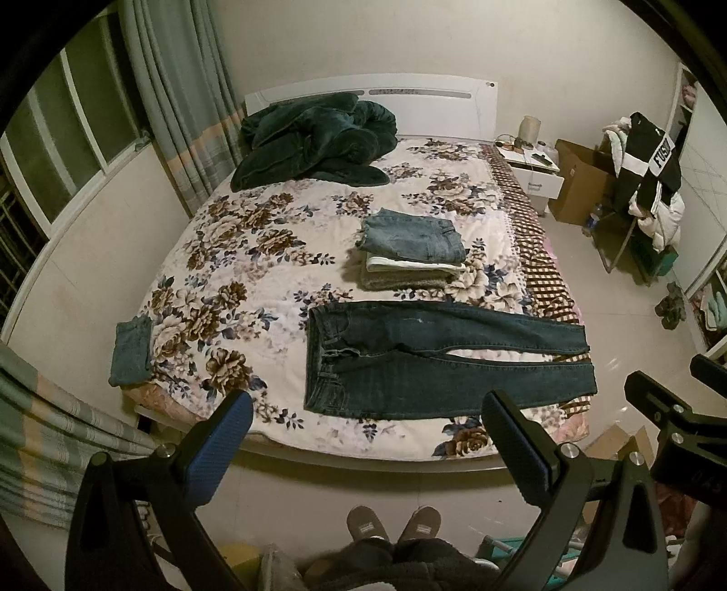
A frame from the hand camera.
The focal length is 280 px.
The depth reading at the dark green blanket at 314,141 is 53.9 inches.
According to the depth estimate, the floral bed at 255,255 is 46.6 inches from the camera.
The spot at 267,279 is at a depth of 43.1 inches.
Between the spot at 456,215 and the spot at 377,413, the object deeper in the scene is the spot at 456,215.
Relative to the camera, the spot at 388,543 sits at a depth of 33.0 inches.
